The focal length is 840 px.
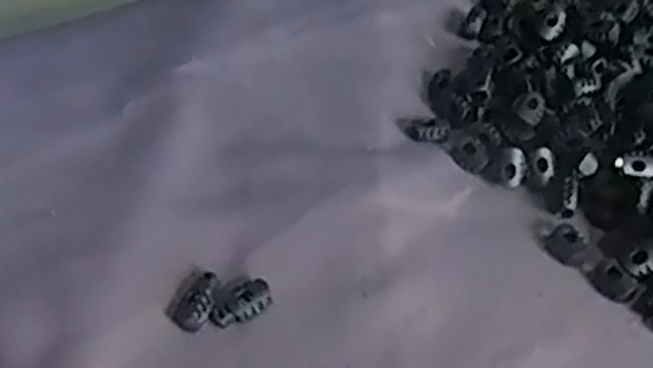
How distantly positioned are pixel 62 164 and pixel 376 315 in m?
0.188

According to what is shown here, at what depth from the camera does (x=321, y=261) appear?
408 mm

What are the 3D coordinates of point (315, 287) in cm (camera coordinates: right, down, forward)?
(-0.5, 4.9, 40.0)

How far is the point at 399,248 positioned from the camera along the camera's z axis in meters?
0.416

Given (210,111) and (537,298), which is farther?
(210,111)

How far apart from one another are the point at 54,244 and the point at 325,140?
149 millimetres

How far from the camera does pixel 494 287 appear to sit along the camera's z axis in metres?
0.410

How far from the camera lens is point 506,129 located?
469 millimetres

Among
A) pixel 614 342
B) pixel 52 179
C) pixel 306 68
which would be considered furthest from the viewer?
pixel 306 68

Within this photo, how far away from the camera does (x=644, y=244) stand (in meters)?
0.415

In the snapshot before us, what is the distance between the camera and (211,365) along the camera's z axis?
374 mm

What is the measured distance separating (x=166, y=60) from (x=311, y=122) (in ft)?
0.321

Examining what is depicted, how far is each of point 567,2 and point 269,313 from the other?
32.1 cm

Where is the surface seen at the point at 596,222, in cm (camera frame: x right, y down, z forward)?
(14.5, 2.1, 44.4)

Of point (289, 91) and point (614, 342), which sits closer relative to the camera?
point (614, 342)

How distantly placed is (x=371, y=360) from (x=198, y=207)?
0.119 meters

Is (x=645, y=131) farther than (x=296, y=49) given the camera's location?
No

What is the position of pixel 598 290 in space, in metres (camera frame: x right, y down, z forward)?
(0.136, 0.053, 0.414)

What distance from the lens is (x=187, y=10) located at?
0.537 metres

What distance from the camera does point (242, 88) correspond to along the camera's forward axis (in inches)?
18.84

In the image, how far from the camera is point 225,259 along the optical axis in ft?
1.340

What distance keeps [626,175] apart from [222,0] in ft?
0.882

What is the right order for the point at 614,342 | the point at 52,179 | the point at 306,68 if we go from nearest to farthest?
the point at 614,342 → the point at 52,179 → the point at 306,68
